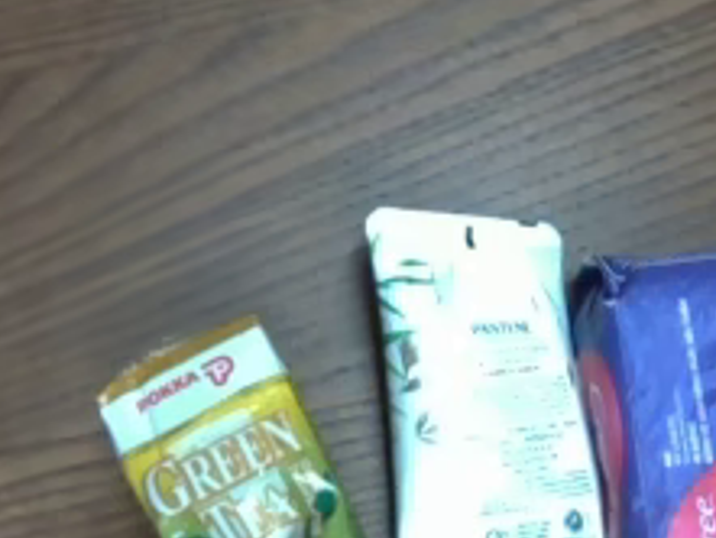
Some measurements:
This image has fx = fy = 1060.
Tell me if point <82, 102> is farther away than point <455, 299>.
Yes
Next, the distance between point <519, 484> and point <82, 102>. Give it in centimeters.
19.6 cm
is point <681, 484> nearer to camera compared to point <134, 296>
Yes
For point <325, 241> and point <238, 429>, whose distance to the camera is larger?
Point <325, 241>
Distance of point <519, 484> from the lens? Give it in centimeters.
31.2 cm
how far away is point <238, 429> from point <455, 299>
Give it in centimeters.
7.6 cm
